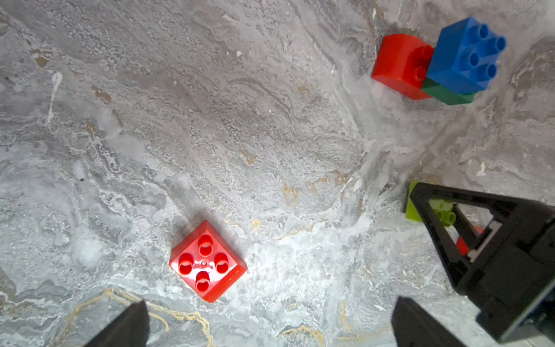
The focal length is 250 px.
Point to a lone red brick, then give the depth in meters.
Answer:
(206, 261), 0.163 meters

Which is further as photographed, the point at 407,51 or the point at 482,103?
the point at 482,103

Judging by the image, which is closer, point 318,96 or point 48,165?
point 48,165

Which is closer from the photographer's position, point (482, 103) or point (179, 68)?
point (179, 68)

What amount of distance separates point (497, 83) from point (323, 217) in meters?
0.206

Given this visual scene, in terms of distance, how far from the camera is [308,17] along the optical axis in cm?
17.9

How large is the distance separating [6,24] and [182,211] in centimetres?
13.5

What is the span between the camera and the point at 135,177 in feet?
0.527

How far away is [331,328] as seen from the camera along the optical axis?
0.737 ft

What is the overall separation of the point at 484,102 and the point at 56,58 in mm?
333

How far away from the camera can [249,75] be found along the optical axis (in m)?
0.173

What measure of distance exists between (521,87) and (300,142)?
0.235 meters

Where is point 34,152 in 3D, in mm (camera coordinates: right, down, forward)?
(-140, -11, 143)

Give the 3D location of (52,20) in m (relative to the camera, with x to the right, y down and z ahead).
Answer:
(-0.125, -0.080, 0.136)

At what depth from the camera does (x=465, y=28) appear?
15.2 cm

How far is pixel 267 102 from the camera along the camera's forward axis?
0.588 feet

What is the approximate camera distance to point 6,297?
0.149 metres

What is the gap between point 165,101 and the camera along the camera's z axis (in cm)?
15.9
